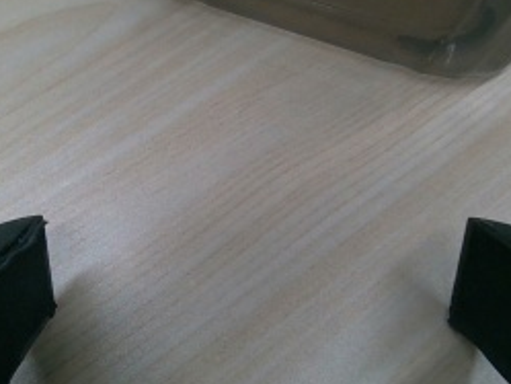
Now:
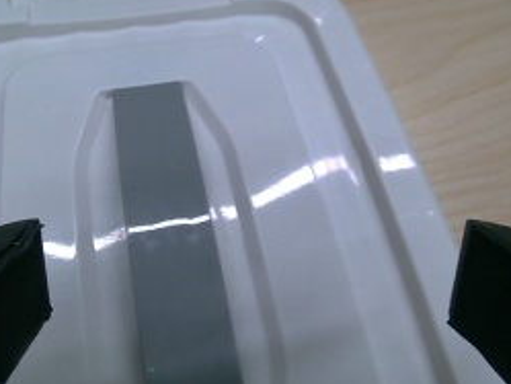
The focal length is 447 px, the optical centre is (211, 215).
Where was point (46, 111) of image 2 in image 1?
out of view
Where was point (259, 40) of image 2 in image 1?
out of view
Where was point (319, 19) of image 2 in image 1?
out of view
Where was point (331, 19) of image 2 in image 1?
out of view
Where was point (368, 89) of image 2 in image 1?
out of view
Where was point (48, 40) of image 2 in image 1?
out of view
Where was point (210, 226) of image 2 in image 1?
out of view
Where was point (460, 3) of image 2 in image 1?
out of view
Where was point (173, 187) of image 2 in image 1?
out of view
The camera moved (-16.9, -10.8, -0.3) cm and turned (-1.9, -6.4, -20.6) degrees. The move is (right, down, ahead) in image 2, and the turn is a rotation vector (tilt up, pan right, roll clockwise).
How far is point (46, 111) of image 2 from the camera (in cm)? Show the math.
Same point in image 1: out of view, so can't triangulate
Depth by eye: about 15.8 cm
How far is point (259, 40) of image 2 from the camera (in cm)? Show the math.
Same point in image 1: out of view, so can't triangulate
Depth by eye: about 17.5 cm
